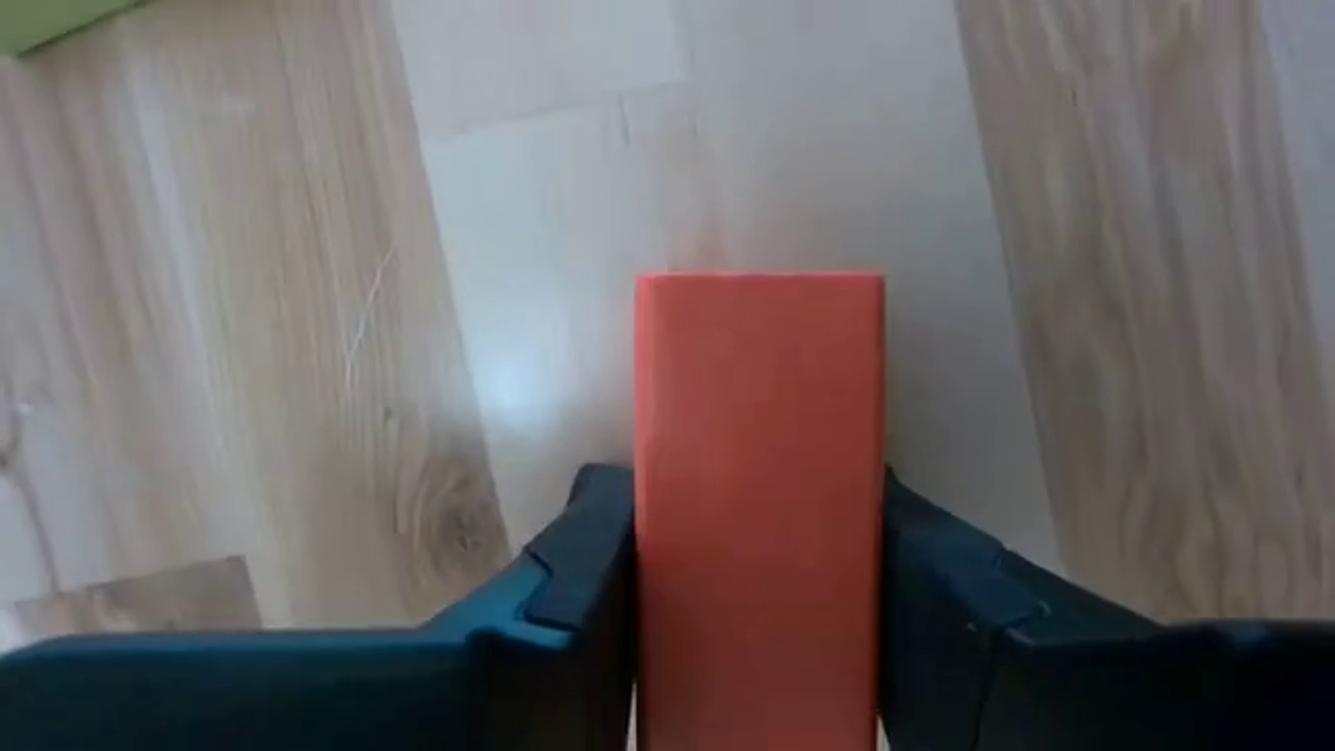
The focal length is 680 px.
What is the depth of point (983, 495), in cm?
10.9
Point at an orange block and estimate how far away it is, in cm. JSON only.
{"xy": [758, 343], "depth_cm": 7.7}
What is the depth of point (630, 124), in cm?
10.4
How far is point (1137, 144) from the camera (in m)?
0.104
